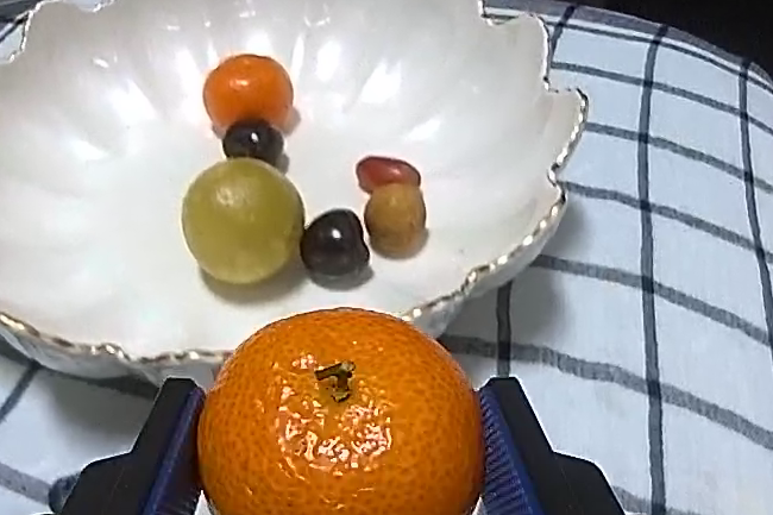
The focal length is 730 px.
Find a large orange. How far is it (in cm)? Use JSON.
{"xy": [338, 433], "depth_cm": 9.7}
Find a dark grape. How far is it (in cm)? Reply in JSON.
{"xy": [252, 138], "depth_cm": 33.2}
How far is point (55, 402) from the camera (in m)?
0.258
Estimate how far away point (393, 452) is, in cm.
9.5
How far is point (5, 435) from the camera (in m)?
0.245
